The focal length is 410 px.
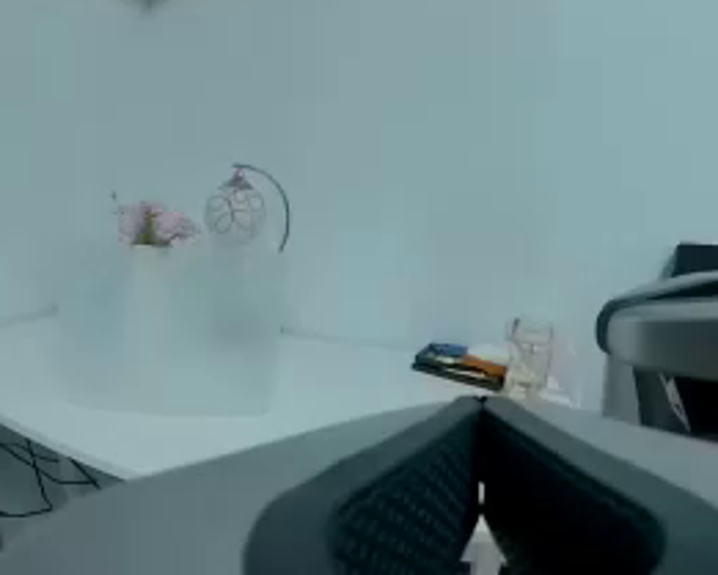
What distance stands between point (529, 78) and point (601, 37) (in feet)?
0.782

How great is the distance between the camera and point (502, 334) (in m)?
1.009

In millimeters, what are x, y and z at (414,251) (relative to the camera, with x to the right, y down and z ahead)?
(132, -85, 1011)

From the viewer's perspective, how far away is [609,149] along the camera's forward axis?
0.862 m

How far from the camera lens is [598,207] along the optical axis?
89.8 centimetres

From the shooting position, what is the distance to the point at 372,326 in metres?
1.067

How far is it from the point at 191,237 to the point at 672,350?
2.615 ft

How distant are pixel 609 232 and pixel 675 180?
23.9cm

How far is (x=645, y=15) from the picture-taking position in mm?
761

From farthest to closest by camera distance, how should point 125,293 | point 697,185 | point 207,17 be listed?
point 207,17 > point 697,185 > point 125,293

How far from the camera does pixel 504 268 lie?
97.5cm

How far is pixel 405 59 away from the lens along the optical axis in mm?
921

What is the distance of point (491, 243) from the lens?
3.181ft

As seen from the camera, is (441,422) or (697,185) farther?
(697,185)

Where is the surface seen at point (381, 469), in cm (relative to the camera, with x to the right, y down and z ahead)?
(0.3, 3.5, 8.0)

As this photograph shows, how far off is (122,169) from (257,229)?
1.728 feet

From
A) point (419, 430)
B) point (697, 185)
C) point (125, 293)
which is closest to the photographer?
point (419, 430)

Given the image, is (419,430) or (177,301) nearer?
(419,430)

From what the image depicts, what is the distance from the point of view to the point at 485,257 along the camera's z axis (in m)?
0.979

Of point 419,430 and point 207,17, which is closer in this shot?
point 419,430

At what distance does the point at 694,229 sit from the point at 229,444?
113.8 cm

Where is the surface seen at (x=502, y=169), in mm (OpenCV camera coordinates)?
(340, -282, 928)

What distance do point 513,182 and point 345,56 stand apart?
534 mm
